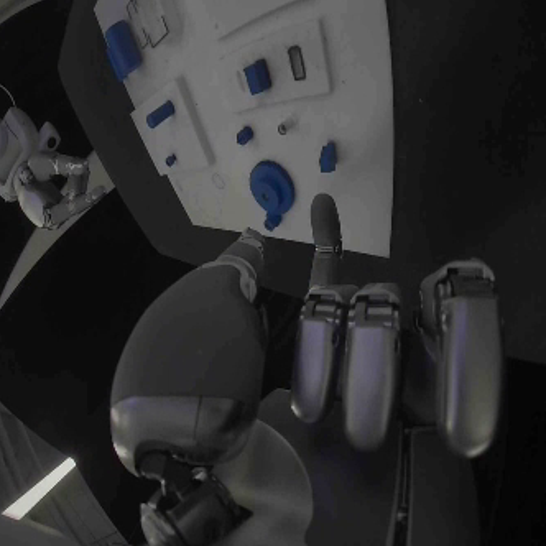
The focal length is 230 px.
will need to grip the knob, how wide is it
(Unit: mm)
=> roughly 49 millimeters
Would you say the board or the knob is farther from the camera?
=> The knob, I'd say.
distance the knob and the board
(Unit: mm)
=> Estimated: 153 millimeters.
